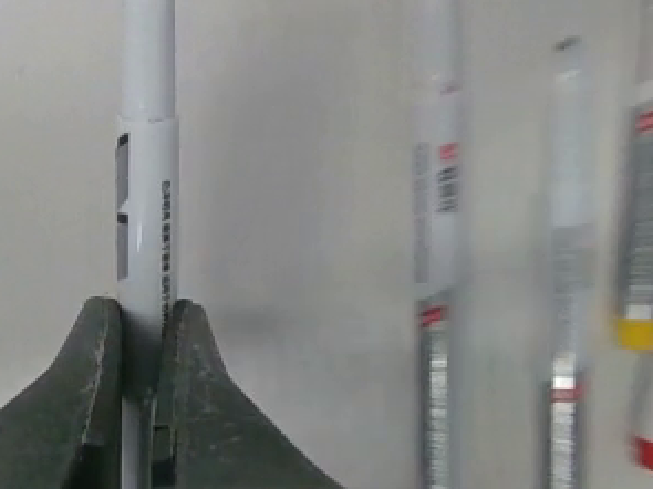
Q1. What depth does the camera see the spot at (111,304) at?
A1. About 5.3 inches

Q2. Are the camera and the spot at (448,445) separated by more than 20 inches? Yes or no?
A2. No

Q3. The spot at (264,392) is how far from the camera?
A3. About 8.1 inches

Q4. Find the distance between the spot at (175,465) and the camera.
A4. About 3.1 inches

Q5. distance camera the spot at (423,476)
A5. About 8.4 inches

Q6. What's the z-distance of the spot at (490,439) from the camera?
A6. About 8.4 inches

Q7. What distance is the spot at (463,483) from the camera at?
A7. About 8.5 inches

